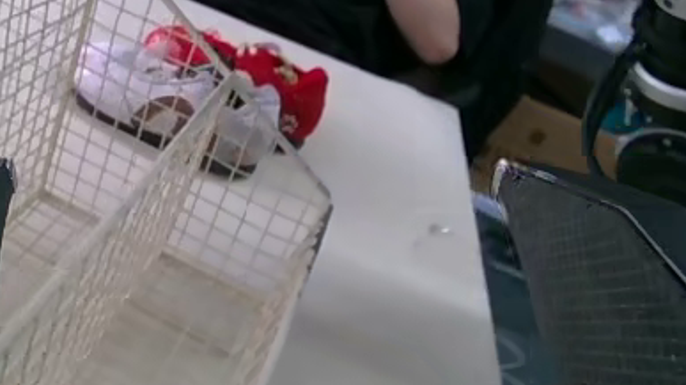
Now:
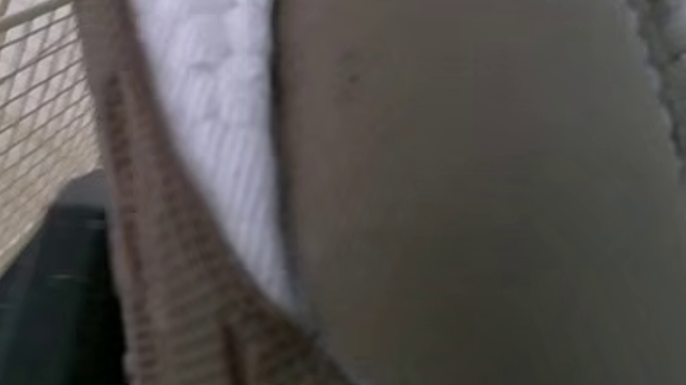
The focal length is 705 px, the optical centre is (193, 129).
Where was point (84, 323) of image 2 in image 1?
on the gripper
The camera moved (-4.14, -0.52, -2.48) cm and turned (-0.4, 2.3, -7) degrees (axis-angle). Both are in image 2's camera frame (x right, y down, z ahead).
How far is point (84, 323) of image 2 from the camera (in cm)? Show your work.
In image 1: it moves with the camera, so can't triangulate
Depth by eye ≈ 6.2 cm
